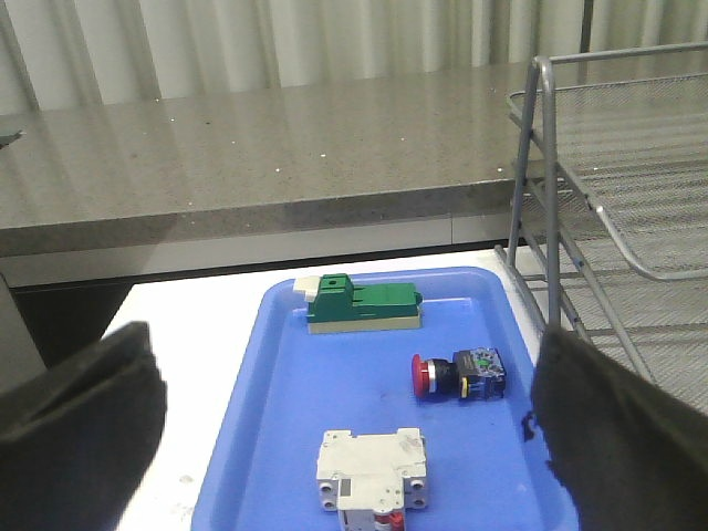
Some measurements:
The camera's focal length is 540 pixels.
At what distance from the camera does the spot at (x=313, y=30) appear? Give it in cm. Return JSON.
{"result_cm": 115.0}
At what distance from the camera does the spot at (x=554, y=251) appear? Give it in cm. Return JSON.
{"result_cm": 45.5}
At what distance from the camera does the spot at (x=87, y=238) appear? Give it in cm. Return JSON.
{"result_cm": 68.5}
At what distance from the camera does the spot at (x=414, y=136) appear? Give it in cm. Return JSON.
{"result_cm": 83.3}
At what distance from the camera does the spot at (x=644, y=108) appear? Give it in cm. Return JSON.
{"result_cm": 61.8}
